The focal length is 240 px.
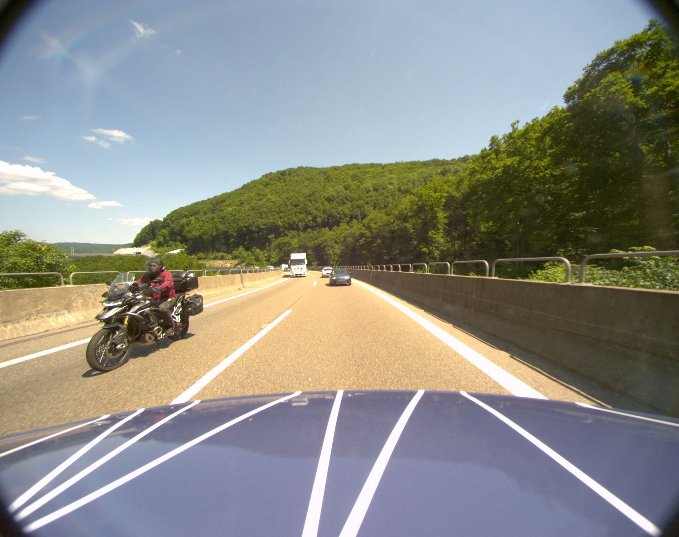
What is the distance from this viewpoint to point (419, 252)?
7997cm

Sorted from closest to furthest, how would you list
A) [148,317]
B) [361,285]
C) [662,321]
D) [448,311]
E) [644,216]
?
1. [662,321]
2. [148,317]
3. [448,311]
4. [361,285]
5. [644,216]

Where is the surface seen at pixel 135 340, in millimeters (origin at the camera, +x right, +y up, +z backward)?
(-3600, -1202, -4168)

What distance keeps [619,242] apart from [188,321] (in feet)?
110

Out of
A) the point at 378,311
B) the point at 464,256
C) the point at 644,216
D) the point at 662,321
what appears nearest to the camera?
the point at 662,321

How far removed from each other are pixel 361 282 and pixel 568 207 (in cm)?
3469

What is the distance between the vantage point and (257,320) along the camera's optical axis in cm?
784

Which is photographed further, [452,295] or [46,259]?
[46,259]

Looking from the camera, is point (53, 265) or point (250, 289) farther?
point (250, 289)

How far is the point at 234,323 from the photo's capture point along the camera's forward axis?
7457 millimetres

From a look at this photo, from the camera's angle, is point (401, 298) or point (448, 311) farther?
point (401, 298)

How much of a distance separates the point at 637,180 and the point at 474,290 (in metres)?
28.9

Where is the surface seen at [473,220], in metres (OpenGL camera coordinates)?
(40.17, 15.33, -72.40)

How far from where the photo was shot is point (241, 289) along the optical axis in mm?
18862

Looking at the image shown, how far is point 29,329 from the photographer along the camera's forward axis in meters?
6.11

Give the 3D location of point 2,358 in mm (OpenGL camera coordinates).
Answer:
(-6920, -1786, -4878)

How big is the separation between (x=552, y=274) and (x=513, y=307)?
12.5 m

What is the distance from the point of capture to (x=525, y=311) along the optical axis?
161 inches

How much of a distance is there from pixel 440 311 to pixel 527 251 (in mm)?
49210

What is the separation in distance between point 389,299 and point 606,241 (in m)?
26.1

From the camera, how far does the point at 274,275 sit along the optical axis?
1396 inches

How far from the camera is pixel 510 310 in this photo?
4.43 m

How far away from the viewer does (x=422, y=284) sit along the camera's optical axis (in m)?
9.26
